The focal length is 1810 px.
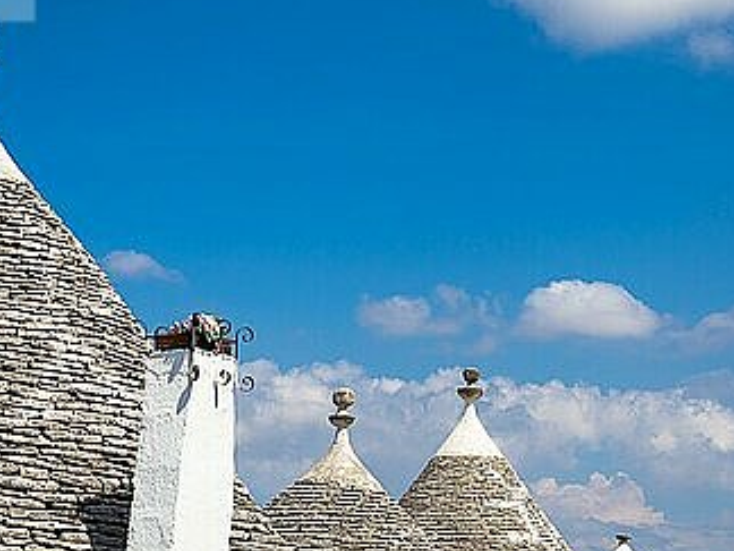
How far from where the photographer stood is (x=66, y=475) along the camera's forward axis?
44.4 feet

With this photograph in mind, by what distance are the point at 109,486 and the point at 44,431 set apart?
2.14 feet

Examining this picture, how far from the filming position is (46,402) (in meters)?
13.9

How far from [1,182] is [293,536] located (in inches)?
224

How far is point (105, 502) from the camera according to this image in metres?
13.6

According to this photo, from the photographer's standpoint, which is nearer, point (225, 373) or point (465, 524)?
point (225, 373)

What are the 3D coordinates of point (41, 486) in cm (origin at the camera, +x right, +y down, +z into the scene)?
(-240, 156, 1335)

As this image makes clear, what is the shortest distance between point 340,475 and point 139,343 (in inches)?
215

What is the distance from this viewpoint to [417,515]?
22899 millimetres

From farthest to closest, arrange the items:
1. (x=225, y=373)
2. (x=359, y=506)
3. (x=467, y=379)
(x=467, y=379) → (x=359, y=506) → (x=225, y=373)

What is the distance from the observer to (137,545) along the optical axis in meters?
13.0

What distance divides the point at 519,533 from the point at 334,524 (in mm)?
3924

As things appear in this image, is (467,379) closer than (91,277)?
No

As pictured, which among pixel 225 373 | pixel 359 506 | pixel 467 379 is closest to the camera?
pixel 225 373

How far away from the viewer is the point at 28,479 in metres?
13.3

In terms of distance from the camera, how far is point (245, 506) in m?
15.4

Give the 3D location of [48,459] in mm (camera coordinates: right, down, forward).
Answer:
(-2384, 1375, 13549)

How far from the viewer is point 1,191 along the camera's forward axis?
15410 millimetres

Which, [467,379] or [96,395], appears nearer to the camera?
[96,395]

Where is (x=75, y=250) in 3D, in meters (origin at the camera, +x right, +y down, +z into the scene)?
(-2.50, -0.21, 15.55)

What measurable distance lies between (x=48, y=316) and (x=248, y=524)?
95.4 inches

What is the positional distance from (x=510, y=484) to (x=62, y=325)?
992 centimetres

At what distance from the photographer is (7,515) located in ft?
42.7
